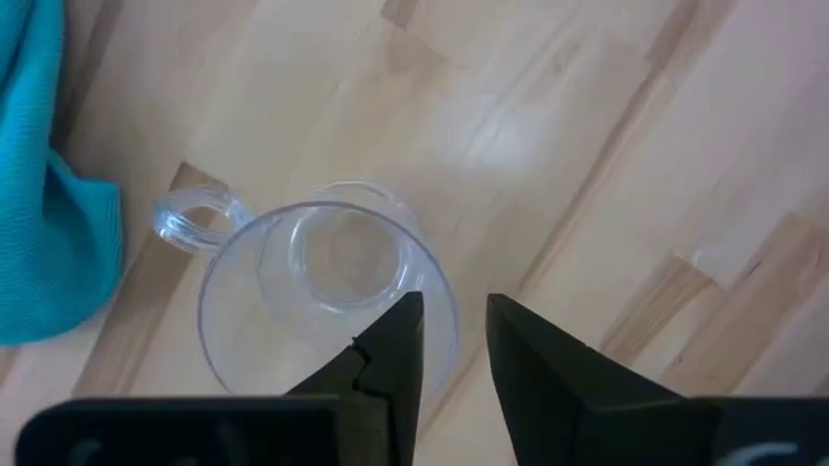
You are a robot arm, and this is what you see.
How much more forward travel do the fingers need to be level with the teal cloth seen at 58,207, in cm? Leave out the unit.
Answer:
6.3
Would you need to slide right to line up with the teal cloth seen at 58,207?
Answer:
nope
